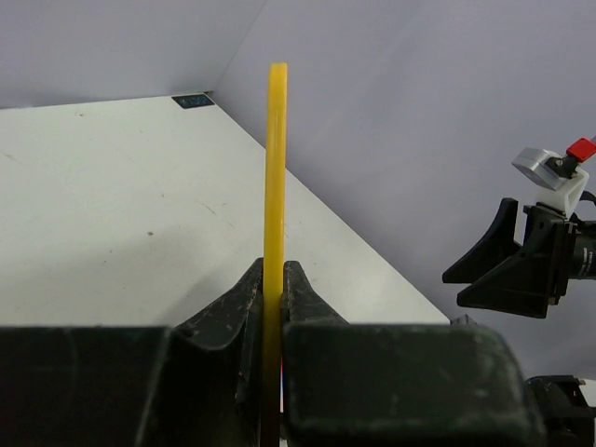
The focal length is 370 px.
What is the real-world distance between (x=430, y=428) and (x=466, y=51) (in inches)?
29.02

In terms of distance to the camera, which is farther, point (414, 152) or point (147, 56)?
point (414, 152)

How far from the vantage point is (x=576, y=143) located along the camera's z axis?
0.342m

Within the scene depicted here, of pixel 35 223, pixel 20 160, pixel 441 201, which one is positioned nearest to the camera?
pixel 35 223

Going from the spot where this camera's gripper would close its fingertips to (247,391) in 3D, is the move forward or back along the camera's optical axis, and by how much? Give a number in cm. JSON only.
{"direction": "back", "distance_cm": 7.5}

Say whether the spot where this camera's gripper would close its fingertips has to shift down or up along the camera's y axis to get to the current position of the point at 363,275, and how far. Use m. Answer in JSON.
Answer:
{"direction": "down", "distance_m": 0.070}

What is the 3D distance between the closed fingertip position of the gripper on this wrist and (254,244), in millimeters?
390

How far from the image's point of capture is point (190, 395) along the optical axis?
0.153 feet

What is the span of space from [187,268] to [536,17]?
0.656 m

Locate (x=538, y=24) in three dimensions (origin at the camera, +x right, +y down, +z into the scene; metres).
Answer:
(0.395, -0.323, 0.578)

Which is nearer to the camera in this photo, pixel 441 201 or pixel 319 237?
pixel 319 237

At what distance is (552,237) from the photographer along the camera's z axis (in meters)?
0.340

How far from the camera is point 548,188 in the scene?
1.213ft

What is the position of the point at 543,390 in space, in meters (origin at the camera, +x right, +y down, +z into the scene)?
(0.351, 0.227, 0.502)

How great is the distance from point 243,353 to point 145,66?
0.615m

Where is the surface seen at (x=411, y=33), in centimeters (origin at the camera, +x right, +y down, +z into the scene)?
(21.3, -34.5, 64.4)

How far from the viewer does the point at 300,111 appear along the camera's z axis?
76.5cm

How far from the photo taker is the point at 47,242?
0.345 metres

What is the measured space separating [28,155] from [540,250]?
21.26 inches

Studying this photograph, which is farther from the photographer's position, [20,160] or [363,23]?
[363,23]

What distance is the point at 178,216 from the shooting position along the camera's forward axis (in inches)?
18.79

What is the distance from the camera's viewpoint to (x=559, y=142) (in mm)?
620

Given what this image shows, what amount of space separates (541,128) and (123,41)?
680 mm

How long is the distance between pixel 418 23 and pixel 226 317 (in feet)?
2.326

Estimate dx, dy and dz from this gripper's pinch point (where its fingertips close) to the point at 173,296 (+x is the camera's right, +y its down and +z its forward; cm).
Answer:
(-12.1, 5.8, 24.2)

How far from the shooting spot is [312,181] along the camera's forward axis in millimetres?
809

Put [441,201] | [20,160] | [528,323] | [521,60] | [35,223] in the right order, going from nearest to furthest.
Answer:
[35,223] < [20,160] < [521,60] < [441,201] < [528,323]
